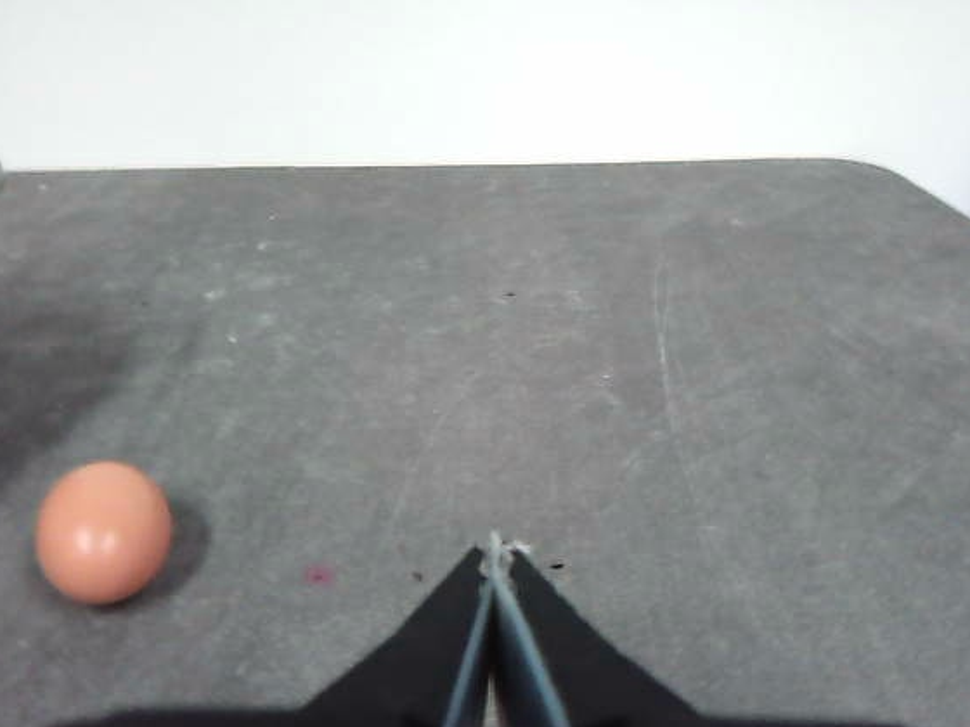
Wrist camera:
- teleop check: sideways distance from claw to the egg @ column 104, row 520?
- 13.4 centimeters to the left
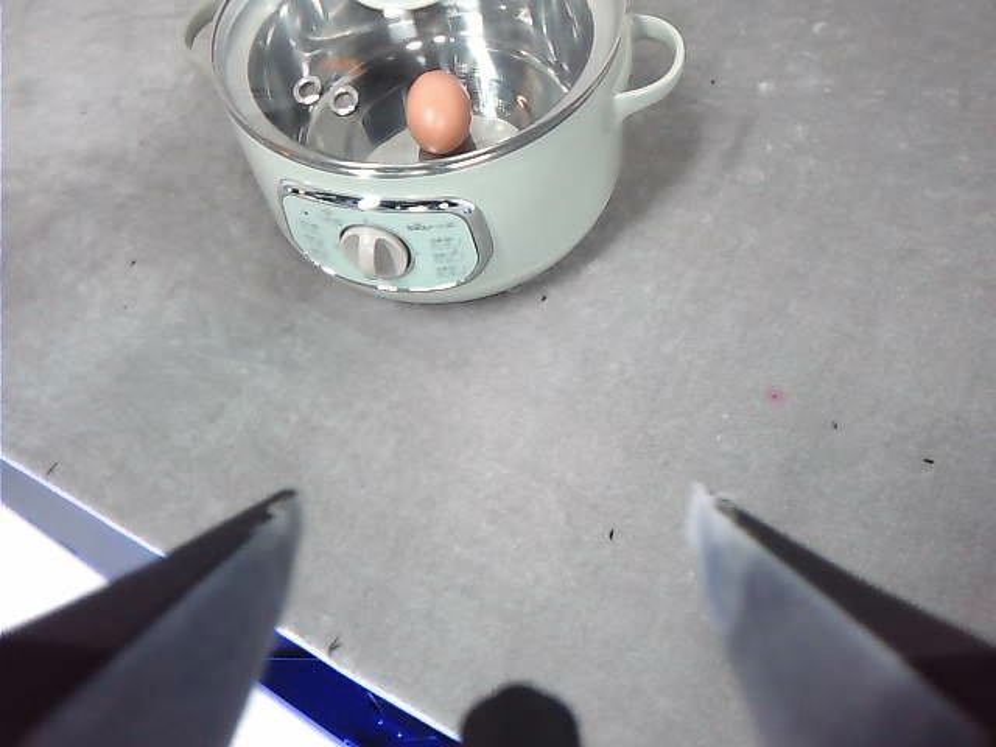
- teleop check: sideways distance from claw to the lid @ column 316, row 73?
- 12.6 centimeters to the left
